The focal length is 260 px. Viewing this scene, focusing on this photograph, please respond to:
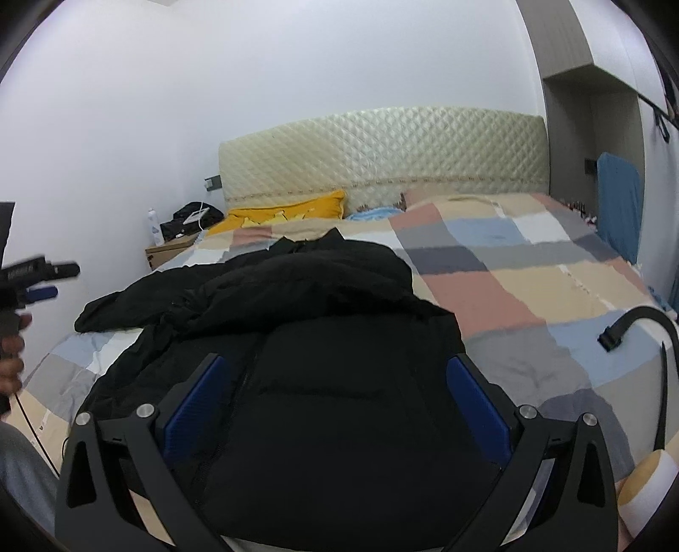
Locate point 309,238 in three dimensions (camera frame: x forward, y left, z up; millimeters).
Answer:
(873, 95, 144)

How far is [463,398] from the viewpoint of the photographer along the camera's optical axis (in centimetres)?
9.1

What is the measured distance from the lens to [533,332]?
326 millimetres

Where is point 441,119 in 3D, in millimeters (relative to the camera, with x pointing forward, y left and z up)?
(902, -448, 693)

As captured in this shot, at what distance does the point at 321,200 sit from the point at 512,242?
768 millimetres

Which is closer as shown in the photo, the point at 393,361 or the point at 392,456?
the point at 392,456

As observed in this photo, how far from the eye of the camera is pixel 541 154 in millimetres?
820

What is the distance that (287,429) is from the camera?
20.9cm

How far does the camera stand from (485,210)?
29.87 inches

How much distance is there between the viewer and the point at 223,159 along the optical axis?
1193 mm

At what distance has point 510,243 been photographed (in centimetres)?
63.0

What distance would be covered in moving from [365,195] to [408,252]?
55.4 centimetres

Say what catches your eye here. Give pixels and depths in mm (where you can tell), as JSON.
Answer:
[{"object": "black cable", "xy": [620, 326]}, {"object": "patchwork quilt", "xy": [531, 289], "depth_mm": 434}]

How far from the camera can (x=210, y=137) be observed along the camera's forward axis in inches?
47.90

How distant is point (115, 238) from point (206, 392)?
1.445 metres

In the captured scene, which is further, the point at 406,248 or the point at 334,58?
the point at 334,58

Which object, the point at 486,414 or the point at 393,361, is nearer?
the point at 486,414

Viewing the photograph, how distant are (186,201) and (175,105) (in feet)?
2.238
